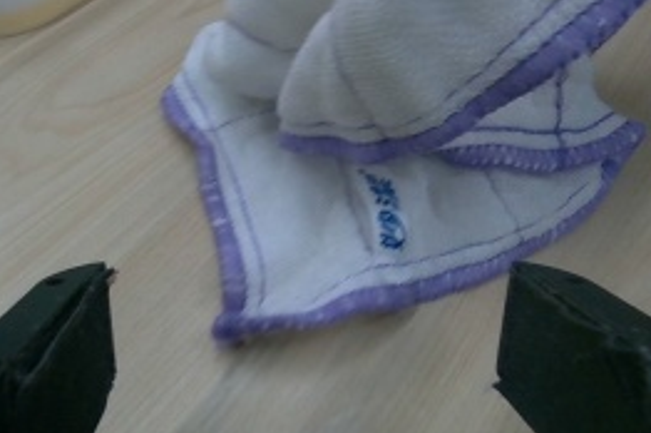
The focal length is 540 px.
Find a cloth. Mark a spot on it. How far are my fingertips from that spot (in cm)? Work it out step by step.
Where the fingertips would meet: pixel (312, 290), depth ≈ 11.4 cm
Cloth: pixel (361, 222), depth ≈ 15.3 cm
Ahead = object depth - fingertip depth = 15.3 - 11.4 = 3.9 cm
Right of the fingertips ≈ 1.7 cm
Down from the fingertips ≈ -1.6 cm
Total distance = √(ahead² + right² + down²) = √(3.9² + 1.7² + (-1.6)²) = 4.5 cm
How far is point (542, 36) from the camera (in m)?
0.099
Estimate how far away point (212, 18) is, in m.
0.220
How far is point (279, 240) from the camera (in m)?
0.155
